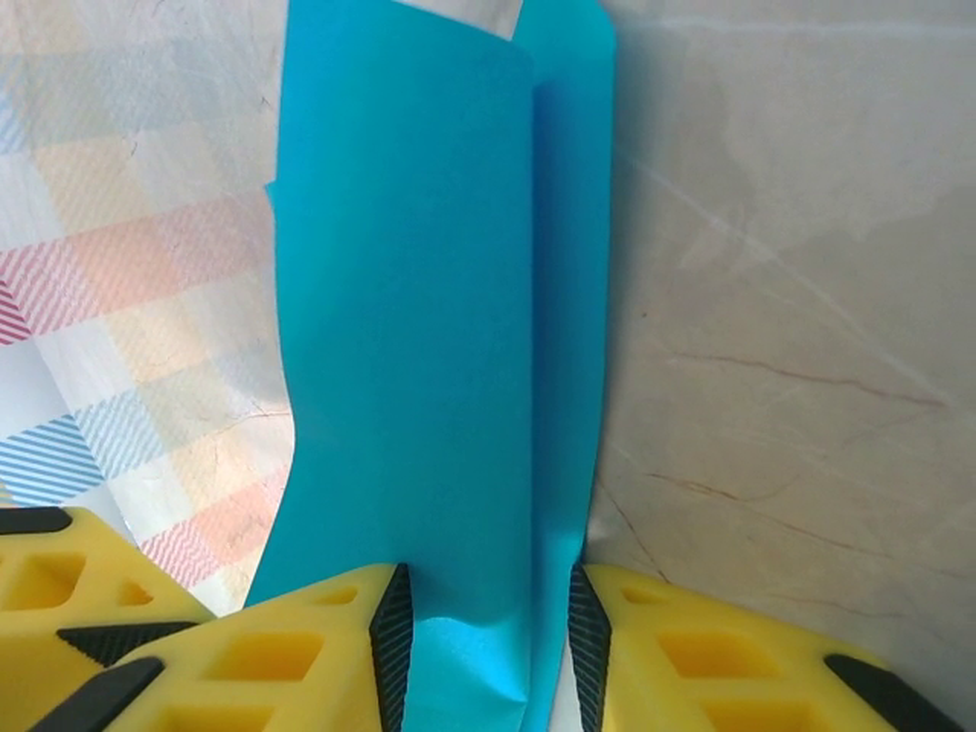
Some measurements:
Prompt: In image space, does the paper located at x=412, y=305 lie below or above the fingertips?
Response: Above.

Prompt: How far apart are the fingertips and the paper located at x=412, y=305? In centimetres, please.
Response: 4.8 centimeters.

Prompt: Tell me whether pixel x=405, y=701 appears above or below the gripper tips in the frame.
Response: Below.

